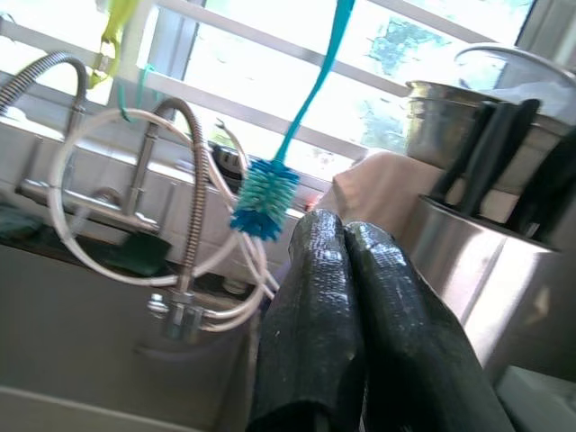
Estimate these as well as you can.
(1) how far away is the spot at pixel 152,149 from the spot at pixel 443,99
[mm]
Solution: approximately 364 millimeters
(2) depth from camera for the spot at pixel 471,231
[mm]
Solution: approximately 303 millimeters
(3) Which of these is closer to the viewer: the spot at pixel 152,149 or the spot at pixel 202,211?
Solution: the spot at pixel 202,211
(4) In this picture, how far from the camera is the spot at pixel 460,291? [mm]
Solution: approximately 313 millimeters
(5) Where along the depth axis is the spot at pixel 400,155, counting from the camera? [mm]
Solution: approximately 420 millimeters
